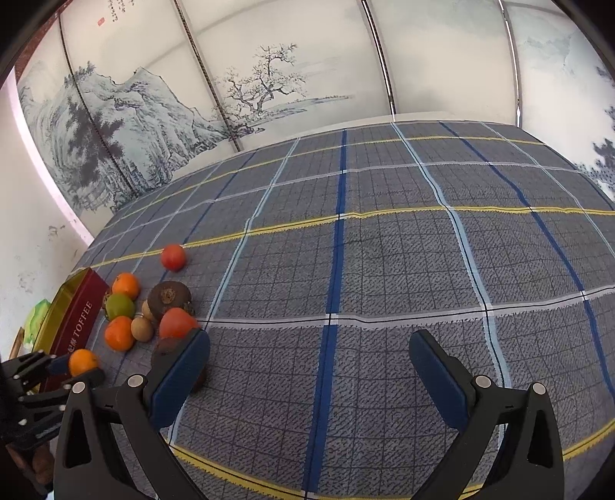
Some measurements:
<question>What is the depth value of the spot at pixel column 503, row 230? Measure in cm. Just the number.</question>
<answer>15.2</answer>
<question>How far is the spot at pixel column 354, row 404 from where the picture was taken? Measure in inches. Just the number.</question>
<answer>4.2</answer>
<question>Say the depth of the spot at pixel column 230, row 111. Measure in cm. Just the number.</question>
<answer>59.4</answer>
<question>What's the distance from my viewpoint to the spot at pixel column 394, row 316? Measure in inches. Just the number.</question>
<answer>5.5</answer>
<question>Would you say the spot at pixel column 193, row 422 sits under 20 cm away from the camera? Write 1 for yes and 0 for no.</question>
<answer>1</answer>
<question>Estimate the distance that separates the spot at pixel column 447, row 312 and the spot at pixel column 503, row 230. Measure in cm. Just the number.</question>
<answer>10.4</answer>
